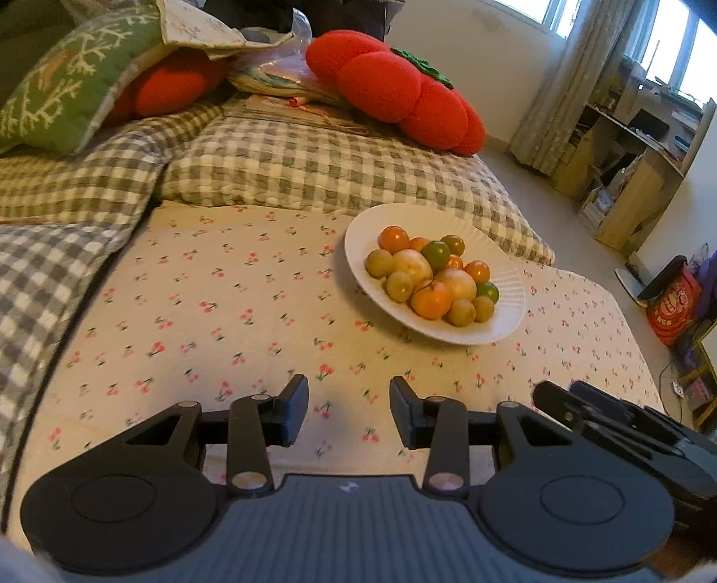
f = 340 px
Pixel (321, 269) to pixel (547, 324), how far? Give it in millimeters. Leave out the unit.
307

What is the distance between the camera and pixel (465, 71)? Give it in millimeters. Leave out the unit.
1740

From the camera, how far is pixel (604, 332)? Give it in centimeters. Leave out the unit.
41.6

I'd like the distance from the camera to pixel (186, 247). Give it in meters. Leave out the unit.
0.338

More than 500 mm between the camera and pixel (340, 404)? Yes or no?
No

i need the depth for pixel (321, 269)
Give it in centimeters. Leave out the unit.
36.2

